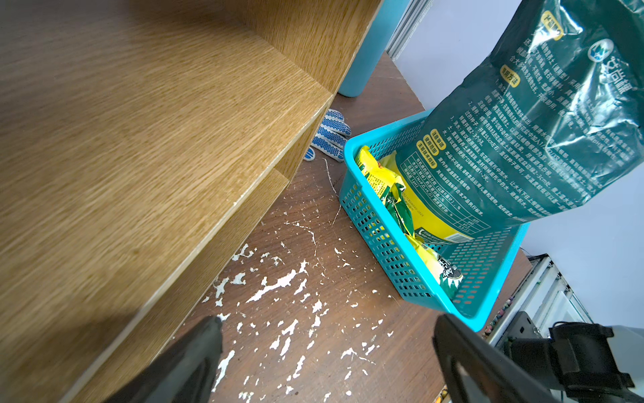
Estimate how much forward motion is left before the fingertips draw even with the dotted glove located at (330, 134). A rough figure will do. Answer in a sentence.
The forward distance from the fingertips along the gripper's pointing direction to the dotted glove located at (330, 134) is 385 millimeters.

Compute the left/right, up/down and forward/back components of the move to the dark teal bag located at (544, 122), in the hand frame. A rough figure will do. Answer in a sentence.
Along the gripper's own axes, the dark teal bag located at (544, 122) is offset from the fingertips by 233 millimeters to the right, 48 millimeters up and 184 millimeters forward.

Moving forward 94 millimeters along where it's aimed, does the hand stay short of the blue basket located at (380, 244)? Yes or no?
Yes

